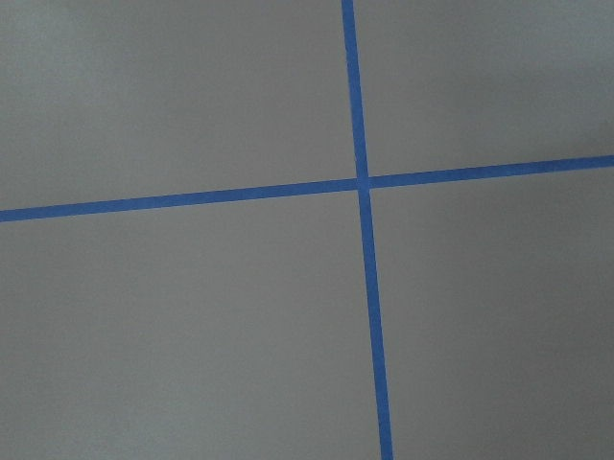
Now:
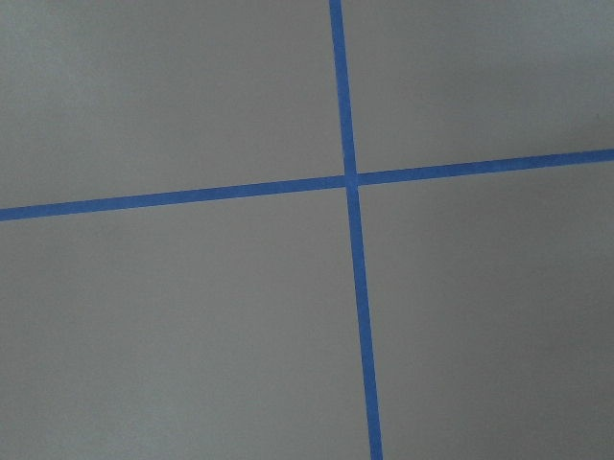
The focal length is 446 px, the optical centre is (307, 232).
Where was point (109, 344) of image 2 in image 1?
[125, 342]
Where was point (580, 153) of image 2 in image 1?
[588, 159]
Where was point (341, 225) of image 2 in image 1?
[352, 227]
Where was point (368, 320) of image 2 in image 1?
[379, 321]
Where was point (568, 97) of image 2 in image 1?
[576, 103]
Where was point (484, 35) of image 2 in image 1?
[494, 43]
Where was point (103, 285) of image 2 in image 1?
[119, 284]
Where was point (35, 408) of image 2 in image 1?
[51, 404]
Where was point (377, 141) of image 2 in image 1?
[389, 145]
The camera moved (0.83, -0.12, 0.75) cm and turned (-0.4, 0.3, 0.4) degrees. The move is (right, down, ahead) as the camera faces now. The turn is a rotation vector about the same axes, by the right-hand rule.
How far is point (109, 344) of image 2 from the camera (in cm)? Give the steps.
In image 1: (125, 342)
Lens distortion: small
With the camera's turn undone = (125, 342) rotated by (0.4, -0.3, -0.4) degrees = (123, 340)
Disparity in x = 123 - 109 = 14 px
Pixels from centre = 123 - 307 = -184 px
Depth = (focal length × move right - pixels from centre × move ahead) / disparity = (446 × 0.83 - (-184) × 0.75) / 14 = (370.18 - (-138)) / 14 = 508.18 / 14 = 36.3 cm
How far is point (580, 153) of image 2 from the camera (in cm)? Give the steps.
In image 1: (588, 159)
Lens distortion: small
With the camera's turn undone = (588, 159) rotated by (0.4, -0.3, -0.4) degrees = (585, 154)
Disparity in x = 585 - 580 = 5 px, too small to triangulate
Estimated depth ≈ 36.0 cm
